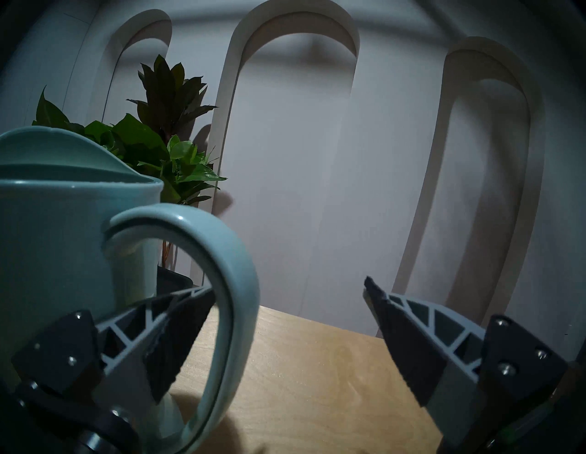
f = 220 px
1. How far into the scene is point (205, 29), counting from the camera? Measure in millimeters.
Roughly 1248 millimeters from the viewpoint.
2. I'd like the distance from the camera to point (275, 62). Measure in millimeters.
Roughly 1393 millimeters.
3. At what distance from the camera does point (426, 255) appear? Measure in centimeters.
Depth: 139.5 centimeters.
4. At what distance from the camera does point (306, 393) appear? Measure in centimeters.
I'd say 22.9 centimeters.
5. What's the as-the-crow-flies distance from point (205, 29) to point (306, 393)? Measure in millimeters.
Roughly 1896 millimeters in a straight line.
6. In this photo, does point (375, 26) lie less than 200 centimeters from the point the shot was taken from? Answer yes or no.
Yes
